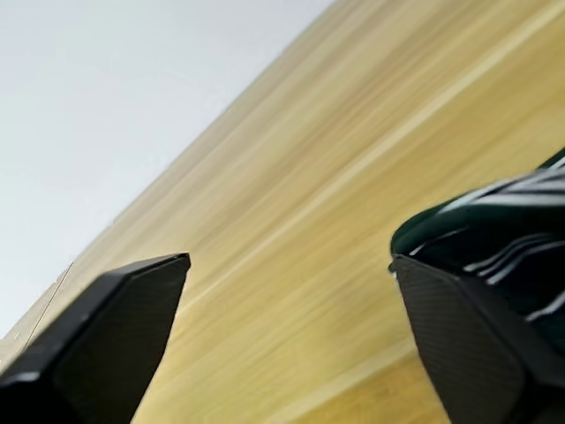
does the point at [199, 15] sit closer to the lens than the point at [92, 122] does
Reply YES or NO.
=> YES.
Now determine: the point at [278, 19] or the point at [465, 286], which is farther from the camera?
=> The point at [278, 19].
In this picture, how far from the camera is the point at [36, 246]? Give it in mm.
=> 593 millimeters.
From this vantage point, how far off is the point at [131, 175]? Give it in mm.
=> 552 millimeters.
Guess how far the point at [28, 237] is from the lens. Give it in mm.
=> 579 millimeters.
In three-dimensional space, how far apart are the point at [131, 175] and the point at [199, 15]? Give it in mm.
=> 319 millimeters.
